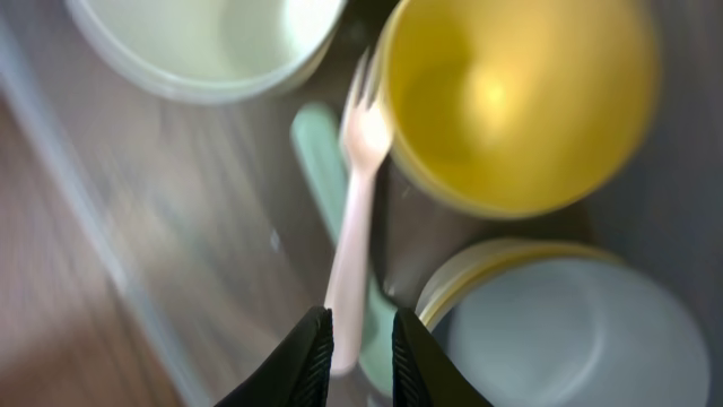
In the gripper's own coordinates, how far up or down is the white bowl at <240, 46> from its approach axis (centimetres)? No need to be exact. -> Move the gripper 7 centimetres up.
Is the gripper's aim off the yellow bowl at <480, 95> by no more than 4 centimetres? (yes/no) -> no
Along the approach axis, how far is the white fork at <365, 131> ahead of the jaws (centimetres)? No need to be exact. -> It's 11 centimetres.
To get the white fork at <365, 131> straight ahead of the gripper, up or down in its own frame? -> It's up.
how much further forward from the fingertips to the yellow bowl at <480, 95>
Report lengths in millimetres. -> I'd say 109 millimetres.
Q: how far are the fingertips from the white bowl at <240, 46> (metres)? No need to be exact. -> My estimate: 0.15 metres.
